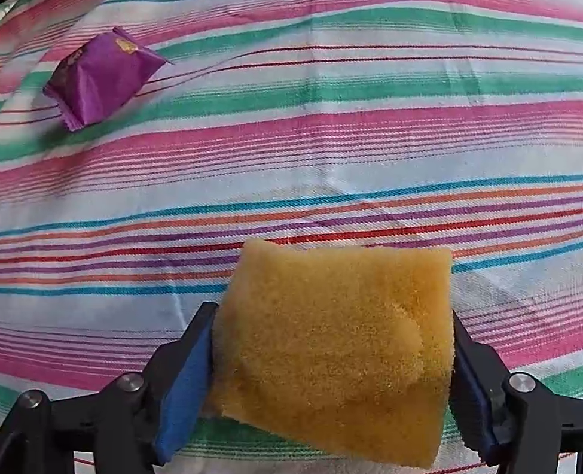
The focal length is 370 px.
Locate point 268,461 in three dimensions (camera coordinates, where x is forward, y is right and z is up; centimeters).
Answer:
(10.6, -0.9, -7.5)

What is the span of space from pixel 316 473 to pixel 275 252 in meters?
0.074

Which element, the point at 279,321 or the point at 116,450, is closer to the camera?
the point at 116,450

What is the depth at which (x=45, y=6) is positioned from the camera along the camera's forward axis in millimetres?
218

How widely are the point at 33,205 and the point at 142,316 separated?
92mm

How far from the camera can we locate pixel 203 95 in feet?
0.521

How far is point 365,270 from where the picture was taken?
3.66 inches

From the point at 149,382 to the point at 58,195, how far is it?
12.2cm

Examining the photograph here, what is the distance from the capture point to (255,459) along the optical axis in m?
0.107

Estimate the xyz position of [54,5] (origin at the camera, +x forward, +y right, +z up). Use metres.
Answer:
(0.216, -0.208, 0.188)

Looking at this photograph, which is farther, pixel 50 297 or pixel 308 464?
pixel 50 297

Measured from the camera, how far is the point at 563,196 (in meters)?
0.119

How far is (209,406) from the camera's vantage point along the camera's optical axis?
4.53 inches

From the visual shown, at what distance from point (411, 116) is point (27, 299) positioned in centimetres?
19.0

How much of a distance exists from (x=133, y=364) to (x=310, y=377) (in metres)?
0.073

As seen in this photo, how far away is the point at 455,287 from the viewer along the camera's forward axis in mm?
116

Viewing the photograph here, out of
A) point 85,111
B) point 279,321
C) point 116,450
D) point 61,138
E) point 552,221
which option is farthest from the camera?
point 61,138

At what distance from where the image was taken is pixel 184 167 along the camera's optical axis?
0.147 meters

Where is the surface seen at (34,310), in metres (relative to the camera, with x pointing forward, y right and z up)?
(0.136, -0.117, -0.035)

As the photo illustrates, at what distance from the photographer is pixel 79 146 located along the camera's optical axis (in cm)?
16.2

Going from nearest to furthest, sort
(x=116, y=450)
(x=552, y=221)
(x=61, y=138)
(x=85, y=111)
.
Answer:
(x=116, y=450) → (x=552, y=221) → (x=85, y=111) → (x=61, y=138)

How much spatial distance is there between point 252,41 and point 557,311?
7.20 inches

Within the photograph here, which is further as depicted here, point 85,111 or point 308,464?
point 85,111
